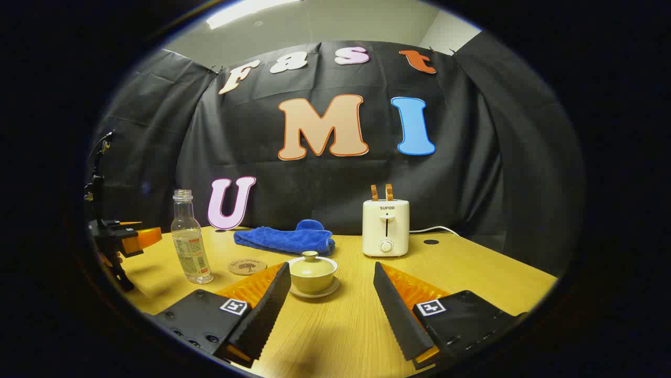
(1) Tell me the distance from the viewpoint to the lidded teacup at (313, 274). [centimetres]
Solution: 22.5 centimetres.
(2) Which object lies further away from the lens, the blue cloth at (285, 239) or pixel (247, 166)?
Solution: Looks like pixel (247, 166).
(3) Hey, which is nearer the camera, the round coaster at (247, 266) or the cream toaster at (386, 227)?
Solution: Looks like the round coaster.
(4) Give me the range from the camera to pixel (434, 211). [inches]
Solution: Estimated at 24.2 inches.
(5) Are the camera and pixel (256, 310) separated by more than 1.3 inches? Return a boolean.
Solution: true
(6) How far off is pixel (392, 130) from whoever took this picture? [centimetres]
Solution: It's roughly 64.9 centimetres from the lens.
